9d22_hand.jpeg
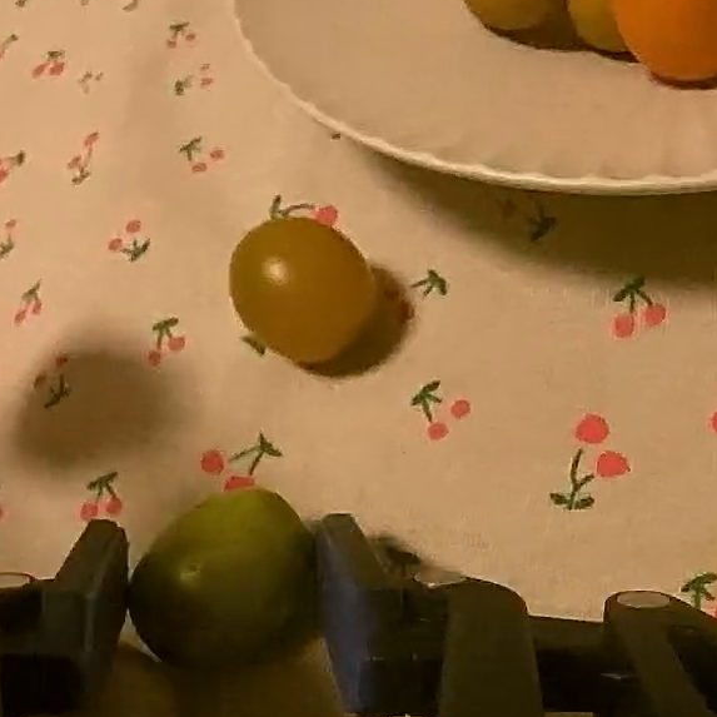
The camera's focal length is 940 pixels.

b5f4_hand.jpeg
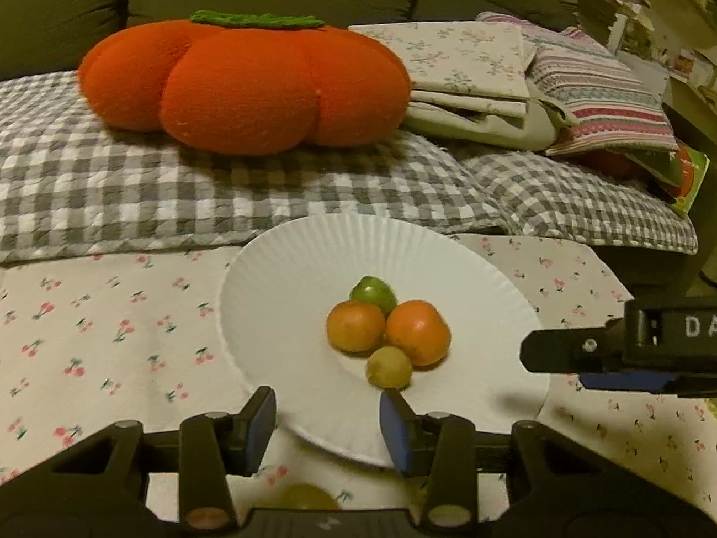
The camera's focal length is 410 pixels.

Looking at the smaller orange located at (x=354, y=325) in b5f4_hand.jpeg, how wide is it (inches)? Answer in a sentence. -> The real width of the smaller orange located at (x=354, y=325) in b5f4_hand.jpeg is roughly 1.4 in.
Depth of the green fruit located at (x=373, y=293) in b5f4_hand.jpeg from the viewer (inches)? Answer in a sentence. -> Seen from the camera, the green fruit located at (x=373, y=293) in b5f4_hand.jpeg lies at a depth of 10.8 in.
